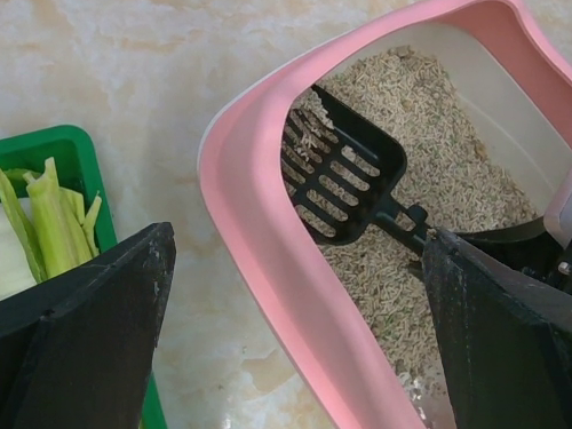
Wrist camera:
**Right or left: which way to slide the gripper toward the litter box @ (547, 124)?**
Right

